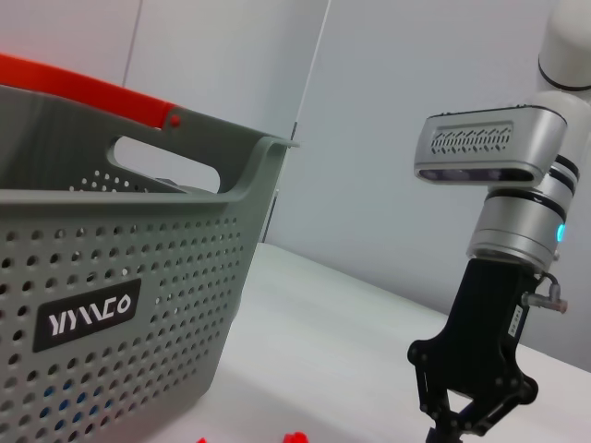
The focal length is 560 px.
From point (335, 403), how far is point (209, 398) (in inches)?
4.25

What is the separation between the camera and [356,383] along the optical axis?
50.9 cm

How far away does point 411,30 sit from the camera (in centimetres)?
82.2

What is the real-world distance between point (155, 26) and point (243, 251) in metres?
0.323

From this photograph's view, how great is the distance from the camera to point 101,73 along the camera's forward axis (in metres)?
0.538

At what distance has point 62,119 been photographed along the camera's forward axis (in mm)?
483

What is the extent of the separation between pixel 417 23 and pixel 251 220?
579mm

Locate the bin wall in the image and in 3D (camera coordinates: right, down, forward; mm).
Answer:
(138, 278), at (-72, 25, 270)

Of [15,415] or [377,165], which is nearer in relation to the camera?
[15,415]

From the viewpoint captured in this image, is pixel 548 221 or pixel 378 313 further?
pixel 378 313

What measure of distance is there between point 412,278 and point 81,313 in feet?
2.220

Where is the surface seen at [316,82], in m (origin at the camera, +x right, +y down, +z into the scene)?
(0.042, -0.225, 0.885)

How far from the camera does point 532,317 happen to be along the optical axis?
2.650 ft

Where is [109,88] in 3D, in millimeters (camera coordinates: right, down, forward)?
(-151, -115, 475)

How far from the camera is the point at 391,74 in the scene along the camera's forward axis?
840mm

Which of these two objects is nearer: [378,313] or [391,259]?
[378,313]

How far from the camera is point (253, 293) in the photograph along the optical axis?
672mm

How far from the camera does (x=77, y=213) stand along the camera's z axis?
0.221 m
